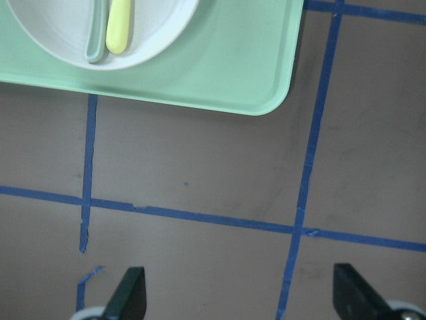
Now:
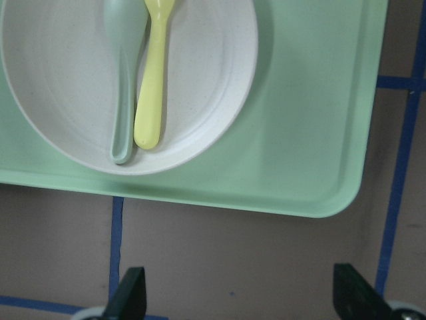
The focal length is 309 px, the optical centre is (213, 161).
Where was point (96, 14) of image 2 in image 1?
out of view
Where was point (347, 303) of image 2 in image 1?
on the gripper
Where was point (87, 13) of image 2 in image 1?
out of view
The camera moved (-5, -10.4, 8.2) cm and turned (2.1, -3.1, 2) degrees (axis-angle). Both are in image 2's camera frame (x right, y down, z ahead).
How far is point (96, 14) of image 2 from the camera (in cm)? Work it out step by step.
Same point in image 1: out of view, so can't triangulate
Depth ~ 23.5 cm
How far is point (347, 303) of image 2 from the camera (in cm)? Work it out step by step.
Same point in image 1: it moves with the camera, so can't triangulate
Depth ~ 13.0 cm
